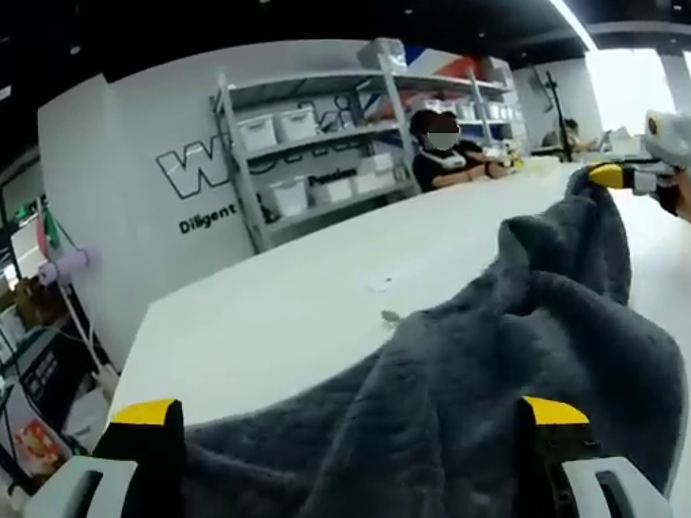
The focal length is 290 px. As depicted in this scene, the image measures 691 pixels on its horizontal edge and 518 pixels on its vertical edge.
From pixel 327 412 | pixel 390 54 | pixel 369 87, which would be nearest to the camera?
pixel 327 412

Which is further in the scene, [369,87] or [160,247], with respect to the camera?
[369,87]

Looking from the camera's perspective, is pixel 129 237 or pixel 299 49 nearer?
pixel 129 237

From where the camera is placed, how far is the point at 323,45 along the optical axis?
2.63 metres

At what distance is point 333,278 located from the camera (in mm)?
528

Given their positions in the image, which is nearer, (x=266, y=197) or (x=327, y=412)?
(x=327, y=412)

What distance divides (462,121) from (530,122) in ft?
9.28

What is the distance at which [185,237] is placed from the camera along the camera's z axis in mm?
2234

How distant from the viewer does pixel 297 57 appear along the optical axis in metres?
2.51

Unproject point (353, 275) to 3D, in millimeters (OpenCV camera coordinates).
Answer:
(14, 30, 511)

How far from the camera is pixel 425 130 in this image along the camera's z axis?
160.2cm

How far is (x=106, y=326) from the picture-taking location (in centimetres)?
180.1

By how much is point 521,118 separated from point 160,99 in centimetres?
521.3

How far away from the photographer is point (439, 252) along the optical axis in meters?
0.51

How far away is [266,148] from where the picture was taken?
6.252 feet

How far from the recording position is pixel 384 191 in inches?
96.27

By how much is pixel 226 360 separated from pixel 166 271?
228.8 cm

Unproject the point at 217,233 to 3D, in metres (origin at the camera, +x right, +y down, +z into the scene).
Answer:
(-1.130, -0.235, 2.382)

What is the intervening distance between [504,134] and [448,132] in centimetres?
378.0

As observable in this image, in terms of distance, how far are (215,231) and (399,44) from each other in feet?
8.72

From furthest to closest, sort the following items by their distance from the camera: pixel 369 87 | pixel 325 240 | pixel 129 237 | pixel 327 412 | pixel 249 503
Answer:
pixel 369 87, pixel 129 237, pixel 325 240, pixel 327 412, pixel 249 503

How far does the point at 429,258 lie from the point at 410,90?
3.53 m

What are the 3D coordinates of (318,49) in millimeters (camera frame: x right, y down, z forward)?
(-305, -2368, 2608)
